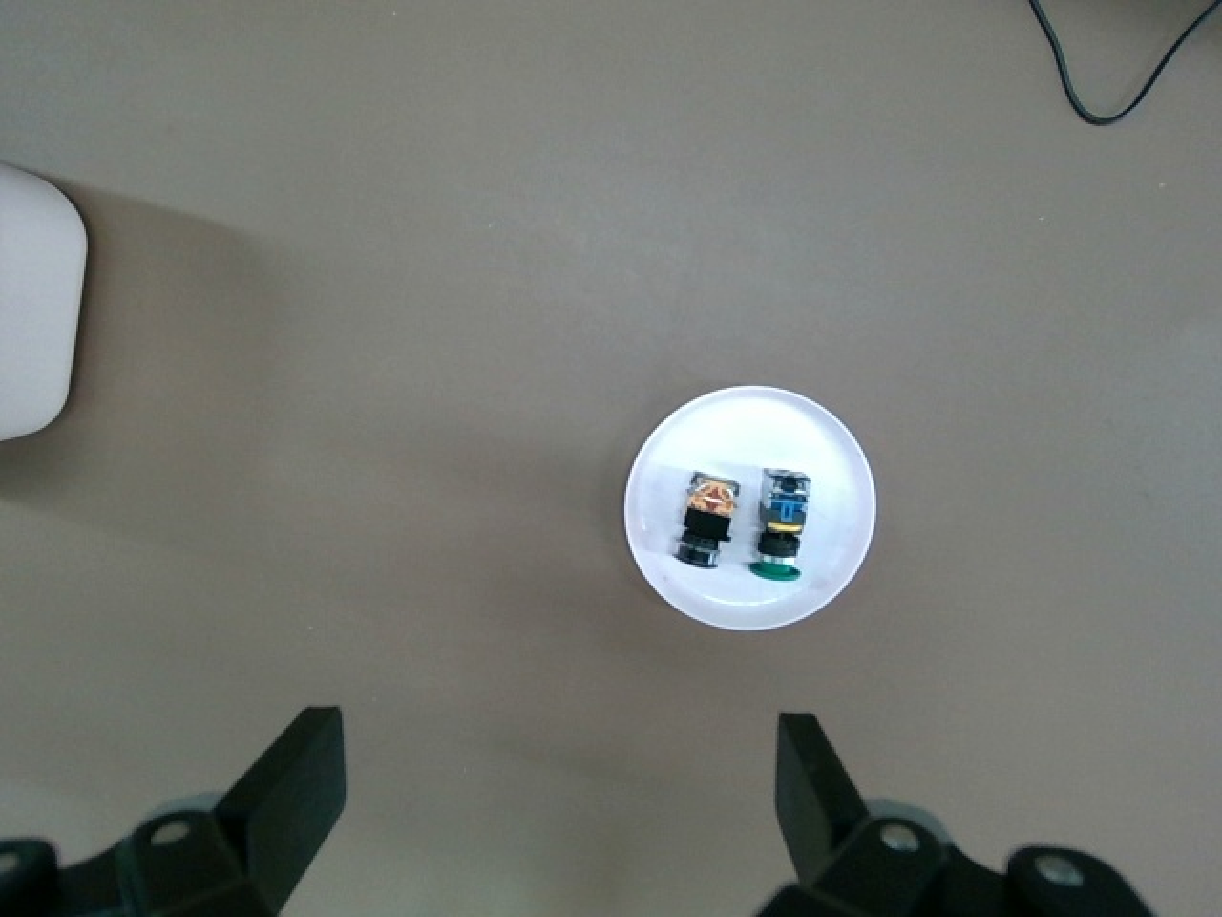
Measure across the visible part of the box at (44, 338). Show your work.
Actual size ≈ 18.3 cm
Edges: (44, 180), (44, 426)
Size in the image = 426 - 180 = 246 px
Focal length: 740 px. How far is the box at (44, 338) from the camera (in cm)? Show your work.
Distance = focal length · actual size / size in the image = 740 · 18.3 / 246 = 55.0 cm
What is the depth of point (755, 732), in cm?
59.4
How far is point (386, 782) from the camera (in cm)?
61.7
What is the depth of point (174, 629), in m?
0.609
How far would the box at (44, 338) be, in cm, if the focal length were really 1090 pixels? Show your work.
Distance = focal length · actual size / size in the image = 1090 · 18.3 / 246 = 81.1 cm
